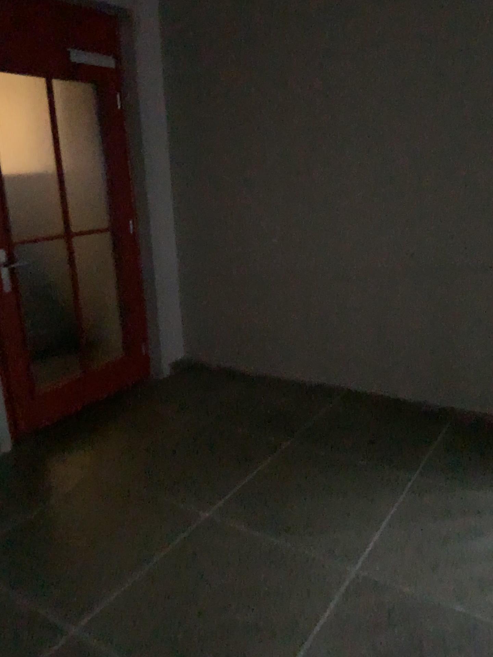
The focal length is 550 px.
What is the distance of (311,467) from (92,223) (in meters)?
2.26

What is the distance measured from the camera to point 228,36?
3.37 m

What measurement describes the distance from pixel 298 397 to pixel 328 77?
6.30ft

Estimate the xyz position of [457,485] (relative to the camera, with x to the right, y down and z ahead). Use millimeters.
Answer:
(960, 743, 2488)

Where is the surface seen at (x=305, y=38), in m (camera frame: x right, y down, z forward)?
(0.34, -1.60, 3.10)

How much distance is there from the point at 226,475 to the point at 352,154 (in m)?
1.89

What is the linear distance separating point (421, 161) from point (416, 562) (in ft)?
6.50

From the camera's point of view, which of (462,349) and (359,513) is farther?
(462,349)

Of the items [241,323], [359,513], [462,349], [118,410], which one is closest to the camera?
[359,513]

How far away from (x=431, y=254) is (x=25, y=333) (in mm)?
2305

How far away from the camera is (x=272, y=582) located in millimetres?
1954

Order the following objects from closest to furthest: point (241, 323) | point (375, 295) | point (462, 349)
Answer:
point (462, 349) → point (375, 295) → point (241, 323)

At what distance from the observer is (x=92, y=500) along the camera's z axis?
2.50 metres

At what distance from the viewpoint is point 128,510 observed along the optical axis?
241cm

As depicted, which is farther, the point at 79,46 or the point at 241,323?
the point at 241,323

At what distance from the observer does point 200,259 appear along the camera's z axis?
12.8 ft

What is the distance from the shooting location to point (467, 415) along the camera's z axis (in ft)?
10.2

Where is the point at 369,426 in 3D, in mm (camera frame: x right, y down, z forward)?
(704, 593, 3104)

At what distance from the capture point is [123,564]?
2.07m

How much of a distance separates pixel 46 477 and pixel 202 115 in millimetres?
2410

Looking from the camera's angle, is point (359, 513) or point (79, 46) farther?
point (79, 46)

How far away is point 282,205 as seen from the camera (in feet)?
11.3

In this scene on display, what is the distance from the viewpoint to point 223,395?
363 cm
